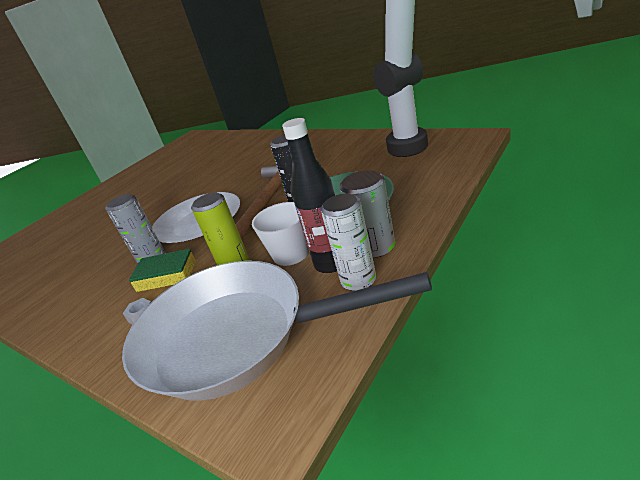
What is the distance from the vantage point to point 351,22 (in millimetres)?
3499

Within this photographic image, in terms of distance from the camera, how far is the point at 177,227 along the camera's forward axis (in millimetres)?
916

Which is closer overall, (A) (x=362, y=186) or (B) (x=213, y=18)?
(A) (x=362, y=186)

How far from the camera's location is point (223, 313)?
0.648 metres

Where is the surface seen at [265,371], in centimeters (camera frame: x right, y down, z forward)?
(-6.7, 16.2, 54.1)

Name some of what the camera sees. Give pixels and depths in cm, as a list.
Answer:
- can (219,228): 67.6 cm

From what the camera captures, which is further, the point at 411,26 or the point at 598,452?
the point at 598,452

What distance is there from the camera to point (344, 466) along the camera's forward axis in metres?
1.136

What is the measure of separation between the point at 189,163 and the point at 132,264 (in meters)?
0.476

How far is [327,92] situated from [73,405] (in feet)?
10.180

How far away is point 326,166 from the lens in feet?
3.286

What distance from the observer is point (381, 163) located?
0.947 meters

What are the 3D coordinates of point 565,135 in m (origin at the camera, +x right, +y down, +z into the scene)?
(1.290, -0.549, 2.309)

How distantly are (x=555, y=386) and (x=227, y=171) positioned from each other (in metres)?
1.039

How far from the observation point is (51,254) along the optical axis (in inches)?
37.86

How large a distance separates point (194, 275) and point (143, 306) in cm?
10.4

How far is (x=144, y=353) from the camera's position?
591 millimetres

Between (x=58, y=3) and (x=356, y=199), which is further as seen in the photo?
(x=58, y=3)
